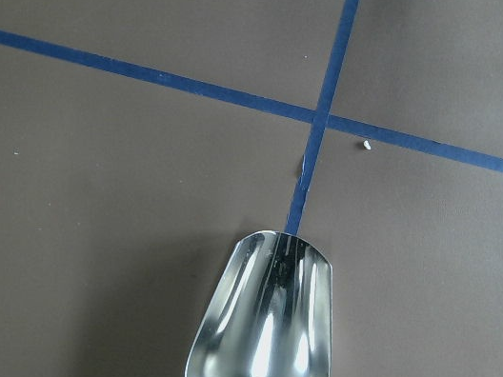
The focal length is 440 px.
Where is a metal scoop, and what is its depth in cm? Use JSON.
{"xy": [257, 372], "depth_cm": 31.1}
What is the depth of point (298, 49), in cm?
33.0
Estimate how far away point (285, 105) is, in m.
0.331
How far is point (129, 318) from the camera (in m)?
0.336
